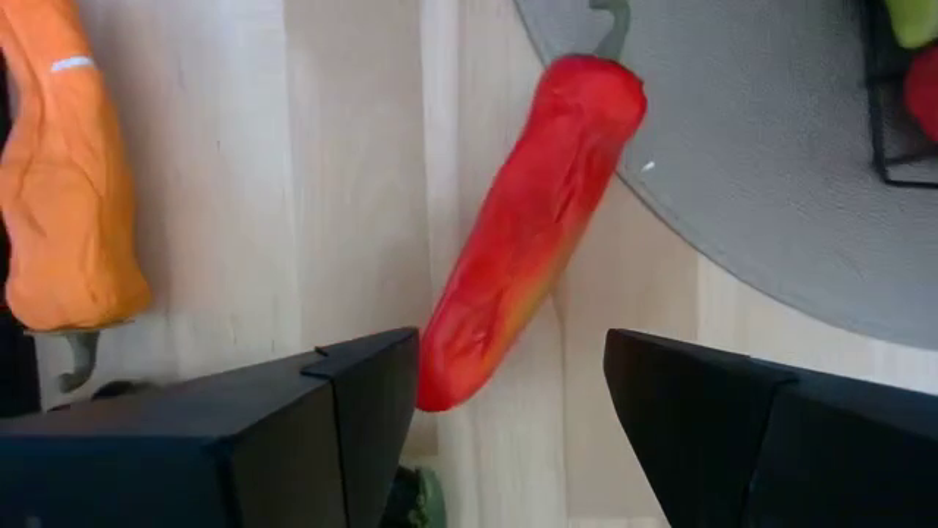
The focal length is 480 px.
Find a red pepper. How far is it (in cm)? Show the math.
Position in the image: (526, 228)
Endpoints: (446, 409), (609, 61)
Span in pixels = sqrt((609 - 446)^2 + (409 - 61)^2) = 384 px
Actual span: about 11.3 cm
Distance from the camera = focal length * actual span / span in pixels = 480 * 11.3 / 384 = 14.1 cm
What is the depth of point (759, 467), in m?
0.062
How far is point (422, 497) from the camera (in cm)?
15.5
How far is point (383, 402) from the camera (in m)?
0.083
